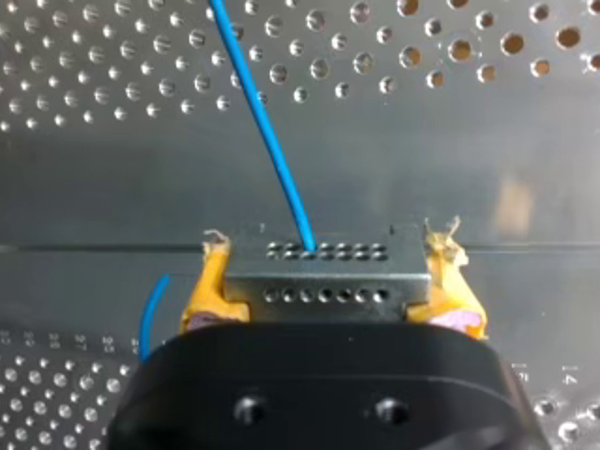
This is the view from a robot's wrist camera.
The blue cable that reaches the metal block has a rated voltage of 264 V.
### Which one is closer up, pixel (497,248) or pixel (244,360)?
pixel (244,360)

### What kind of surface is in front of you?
It is a grey metal surface with areas of small perforated holes.

### From where the camera sits, does pixel (167,263) lie nearer than the grey connector @ (323,272)? (Y/N)
N

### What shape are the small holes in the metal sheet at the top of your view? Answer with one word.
Round

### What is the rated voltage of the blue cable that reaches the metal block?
It is 264 V.

### Compute the depth of pixel (497,250) in camera coordinates. I need it in centimeters. Leave out the unit.
23.1

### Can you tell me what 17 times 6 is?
17 times 6 is 102.

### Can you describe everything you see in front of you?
I see a black rounded body at the bottom of my view, with a grey metal block with rows of holes just above it and worn yellow pieces on both sides. A blue cable or thin tube reaches down to the block, and another blue piece shows at the left. Behind them is grey metal with many holes and some printed numbers.

### checking depth order, pixel (494,225) or pixel (96,109) nearer the camera?
pixel (494,225)

